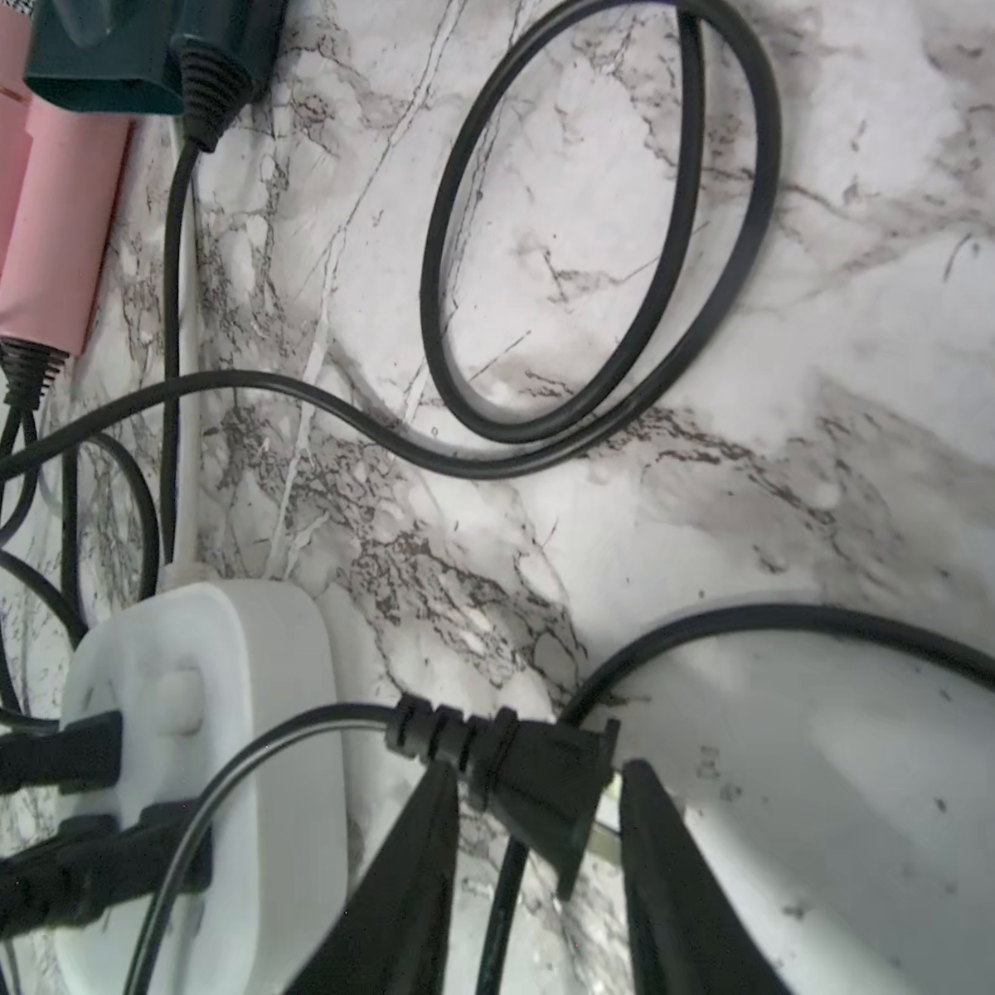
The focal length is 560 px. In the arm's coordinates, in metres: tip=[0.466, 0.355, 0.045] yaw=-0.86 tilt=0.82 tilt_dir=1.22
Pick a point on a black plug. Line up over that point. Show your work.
Black plug: pixel (71, 758)
Where the gripper would land: (543, 800)
Error right in the picture ≈ -0.137 m
Error up in the picture ≈ -0.006 m, after correcting for the viewing angle (in raw pixels, the point is above the landing spot)
Picture right, in the arm's axes = (cos(yaw), sin(yaw)) = (cos(-0.86), sin(-0.86)) = (0.652, -0.758)
Picture up, in the arm's axes = (-sin(yaw), cos(yaw)) = (0.758, 0.652)
Move = error right × picture right + error up × picture up = -0.137 × (0.652, -0.758) + (-0.006) × (0.758, 0.652) = (-0.094, 0.100) m
New position = tip + move = (0.466, 0.355) + (-0.094, 0.100) = (0.372, 0.455) m
Distance to move = √((-0.094)² + 0.100²) = 0.137 m
Already lined up (within 0.02 m)? 0.137 ≥ 0.02, so no
